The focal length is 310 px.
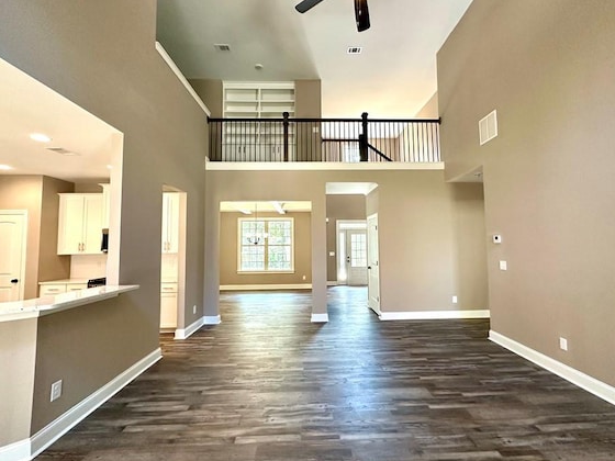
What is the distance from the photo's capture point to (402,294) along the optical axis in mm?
5675

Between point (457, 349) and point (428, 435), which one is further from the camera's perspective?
point (457, 349)

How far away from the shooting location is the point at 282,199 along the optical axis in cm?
568

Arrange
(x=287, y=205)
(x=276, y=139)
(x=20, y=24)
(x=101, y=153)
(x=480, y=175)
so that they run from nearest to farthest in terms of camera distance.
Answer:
(x=20, y=24), (x=101, y=153), (x=480, y=175), (x=276, y=139), (x=287, y=205)

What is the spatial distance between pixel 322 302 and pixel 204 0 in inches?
210

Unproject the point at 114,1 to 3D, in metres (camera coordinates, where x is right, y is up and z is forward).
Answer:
(-1.79, 2.13, 2.91)

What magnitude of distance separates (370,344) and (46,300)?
11.8ft

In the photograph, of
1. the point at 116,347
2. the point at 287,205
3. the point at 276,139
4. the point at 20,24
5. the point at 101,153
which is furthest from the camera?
the point at 287,205

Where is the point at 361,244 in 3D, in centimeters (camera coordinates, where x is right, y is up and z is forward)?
(203, -50, 1145)

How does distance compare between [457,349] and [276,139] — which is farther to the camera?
[276,139]

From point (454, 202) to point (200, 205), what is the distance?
4655mm

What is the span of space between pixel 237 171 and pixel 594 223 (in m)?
5.06

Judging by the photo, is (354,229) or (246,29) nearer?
(246,29)

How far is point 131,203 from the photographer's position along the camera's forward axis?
10.7 feet

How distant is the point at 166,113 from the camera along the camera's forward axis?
4.08 m

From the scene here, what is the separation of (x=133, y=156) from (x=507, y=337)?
16.4 feet

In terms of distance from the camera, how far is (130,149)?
10.6ft

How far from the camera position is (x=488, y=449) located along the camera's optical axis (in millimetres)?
2044

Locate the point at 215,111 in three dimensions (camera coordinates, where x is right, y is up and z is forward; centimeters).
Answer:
(-206, 270, 702)

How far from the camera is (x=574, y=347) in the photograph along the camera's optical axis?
116 inches

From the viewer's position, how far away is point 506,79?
3.87m

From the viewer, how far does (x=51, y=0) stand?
7.17 feet

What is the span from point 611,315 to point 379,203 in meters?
3.68
